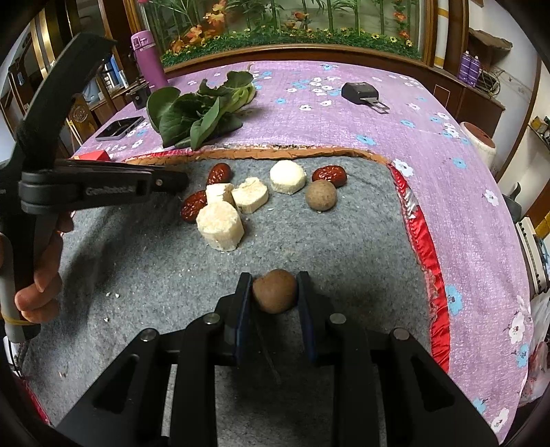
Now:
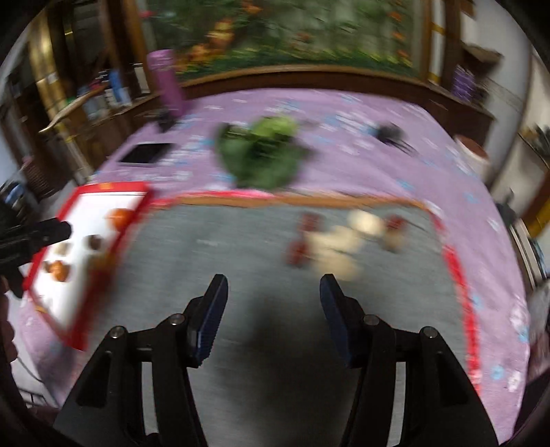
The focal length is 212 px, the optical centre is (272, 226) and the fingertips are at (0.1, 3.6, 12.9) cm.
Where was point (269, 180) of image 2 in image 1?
[197, 137]
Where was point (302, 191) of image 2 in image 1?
[227, 145]
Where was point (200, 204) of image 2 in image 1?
[134, 165]
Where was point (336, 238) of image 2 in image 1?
[245, 190]
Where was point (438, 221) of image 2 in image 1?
[401, 178]
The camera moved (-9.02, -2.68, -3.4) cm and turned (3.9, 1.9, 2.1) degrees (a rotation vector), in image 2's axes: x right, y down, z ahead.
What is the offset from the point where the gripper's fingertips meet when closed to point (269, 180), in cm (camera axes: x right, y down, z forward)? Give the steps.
Same point in image 1: (197, 137)
Lens distortion: too large to triangulate
Depth by eye ≈ 24.5 cm
Right of the camera = (x - centre x) × depth / focal length = (269 - 272) × 24.5 / 212 = -0.3 cm
Down from the camera = (y - centre y) × depth / focal length = (180 - 226) × 24.5 / 212 = -5.3 cm
From the fingertips = (right, down, depth) - fingertips = (-0.3, -5.3, 24.5) - (0.1, 3.6, 12.9) = (-0.4, -8.9, 11.6) cm
Between the fingers? no
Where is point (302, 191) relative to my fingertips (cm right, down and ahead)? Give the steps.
Same point in image 1: (227, 145)
Lens distortion: small
With the camera's turn undone = (227, 145) rotated by (-3.9, -1.9, -2.1) degrees = (218, 162)
Parallax in x = 218 - 302 = -84 px
Pixels from centre = 218 - 272 = -54 px
Depth = (focal length × move right - pixels from centre × move ahead) / parallax = (212 × (-9.02) - (-54) × (-3.4)) / (-84) = (-1912.24 - 183.6) / (-84) = -2095.84 / (-84) = 25.0 cm
Right of the camera = (x - centre x) × depth / focal length = (302 - 272) × 25.0 / 212 = 3.5 cm
Down from the camera = (y - centre y) × depth / focal length = (191 - 226) × 25.0 / 212 = -4.1 cm
From the fingertips = (right, down, depth) - fingertips = (3.5, -4.1, 25.0) - (0.1, 3.6, 12.9) = (3.4, -7.7, 12.1) cm
Between the fingers? no
